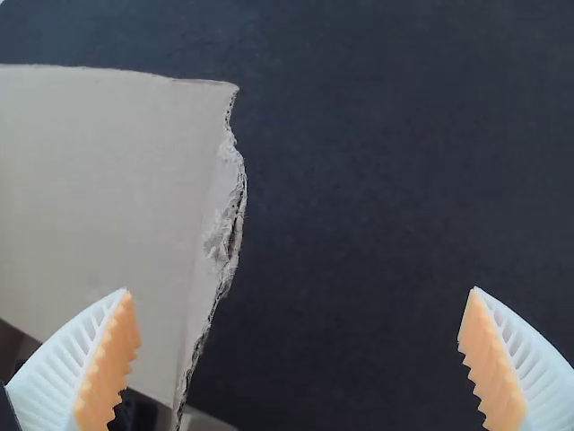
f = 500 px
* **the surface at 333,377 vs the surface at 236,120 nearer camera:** the surface at 333,377
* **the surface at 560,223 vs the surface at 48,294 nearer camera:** the surface at 48,294
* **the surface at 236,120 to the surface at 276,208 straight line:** 0.085 meters
